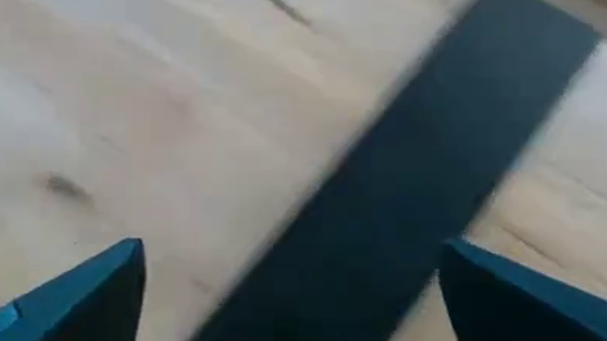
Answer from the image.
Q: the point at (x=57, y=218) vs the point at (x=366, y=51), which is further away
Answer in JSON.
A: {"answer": "point at (x=366, y=51)"}
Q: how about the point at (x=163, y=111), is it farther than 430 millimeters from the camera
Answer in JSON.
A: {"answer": false}
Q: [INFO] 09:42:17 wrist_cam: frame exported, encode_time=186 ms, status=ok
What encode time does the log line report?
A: 186 ms
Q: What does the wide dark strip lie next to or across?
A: The dark strip runs across the pale, wood-like surface.
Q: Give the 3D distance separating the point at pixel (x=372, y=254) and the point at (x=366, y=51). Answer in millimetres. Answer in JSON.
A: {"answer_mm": 84}
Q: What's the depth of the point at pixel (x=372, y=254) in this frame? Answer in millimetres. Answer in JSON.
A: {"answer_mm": 178}
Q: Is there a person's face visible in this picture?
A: No, there isn't.
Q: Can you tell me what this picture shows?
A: A blurry close-up of a pale, wood-like surface crossed by a wide dark diagonal strip, with two dark blue gripper fingers at the bottom corners.
